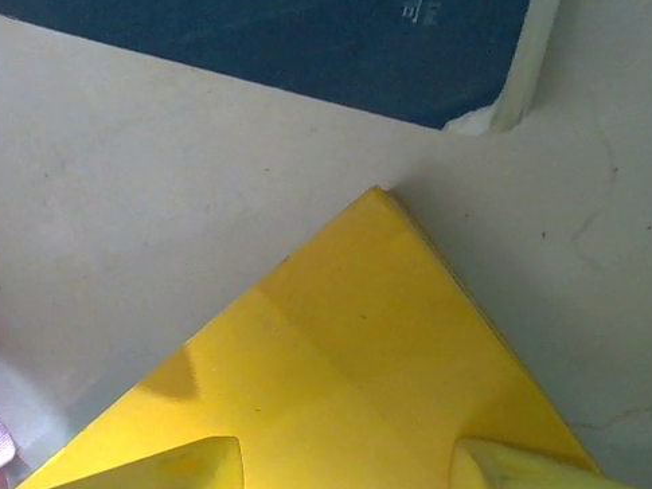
(1) Quick check: how far is the yellow cover near column 347, row 341 from point column 327, row 430, in millimeters? Tell me briefly.
Solution: Somewhere around 20 millimeters.
(2) Quick check: how far is point column 223, row 486 from point column 284, row 112, in millimeters? Tell me briefly.
Solution: Somewhere around 63 millimeters.
(3) Quick check: how far is point column 584, row 362 from point column 274, row 274, in millimeters? Tell me briefly.
Solution: Somewhere around 53 millimeters.
(4) Quick check: how far is point column 187, row 59 from point column 366, row 130, in millimeters? Tell me briefly.
Solution: Somewhere around 30 millimeters.
(5) What's the depth of the yellow cover near column 347, row 341 in this frame, in millimeters? Tell me briefly.
Solution: Close to 89 millimeters.
(6) Could you estimate how far point column 584, row 362 is from the camera, in millimeters? Answer in a sentence.
Solution: It's 82 millimeters away.
(7) What's the distance to point column 274, row 274 from the camera position, in millimeters? Tell me briefly.
Solution: Somewhere near 90 millimeters.
(8) What depth does the camera see point column 187, row 59 at, in millimeters? Tell me briefly.
Solution: Roughly 83 millimeters from the viewpoint.
